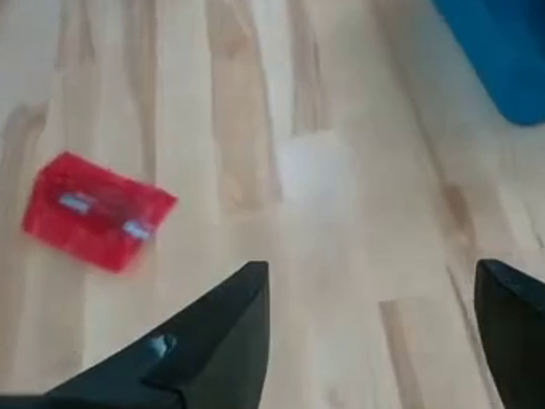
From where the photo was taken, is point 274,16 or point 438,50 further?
point 274,16

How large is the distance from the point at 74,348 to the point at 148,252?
7.0 cm

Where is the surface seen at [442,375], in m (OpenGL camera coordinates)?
(0.089, -0.089, -0.265)

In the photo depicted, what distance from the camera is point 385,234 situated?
12.29 inches

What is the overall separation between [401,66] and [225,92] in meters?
0.132

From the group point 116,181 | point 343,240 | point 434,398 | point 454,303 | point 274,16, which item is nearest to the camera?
point 434,398

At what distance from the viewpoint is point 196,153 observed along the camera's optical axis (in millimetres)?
379

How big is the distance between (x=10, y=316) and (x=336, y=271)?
0.681 ft

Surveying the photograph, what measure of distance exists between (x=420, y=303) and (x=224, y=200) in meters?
0.144

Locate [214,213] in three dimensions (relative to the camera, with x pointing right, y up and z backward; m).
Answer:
(-0.036, -0.006, -0.350)

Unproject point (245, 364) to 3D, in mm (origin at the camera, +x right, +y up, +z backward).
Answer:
(-4, -25, -84)

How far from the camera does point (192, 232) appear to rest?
34.7cm

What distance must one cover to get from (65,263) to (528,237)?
0.955ft

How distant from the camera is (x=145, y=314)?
32.6 centimetres

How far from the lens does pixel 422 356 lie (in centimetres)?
27.2

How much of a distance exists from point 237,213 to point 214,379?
27.8 centimetres

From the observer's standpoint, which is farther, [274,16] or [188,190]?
[274,16]

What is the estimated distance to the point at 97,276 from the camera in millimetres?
348

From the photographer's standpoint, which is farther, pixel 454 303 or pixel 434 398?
pixel 454 303

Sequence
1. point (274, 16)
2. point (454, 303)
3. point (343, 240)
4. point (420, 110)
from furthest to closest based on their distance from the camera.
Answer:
1. point (274, 16)
2. point (420, 110)
3. point (343, 240)
4. point (454, 303)

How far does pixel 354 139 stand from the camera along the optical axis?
13.87 inches

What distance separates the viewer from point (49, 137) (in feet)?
1.385

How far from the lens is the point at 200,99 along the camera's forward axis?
0.406 m
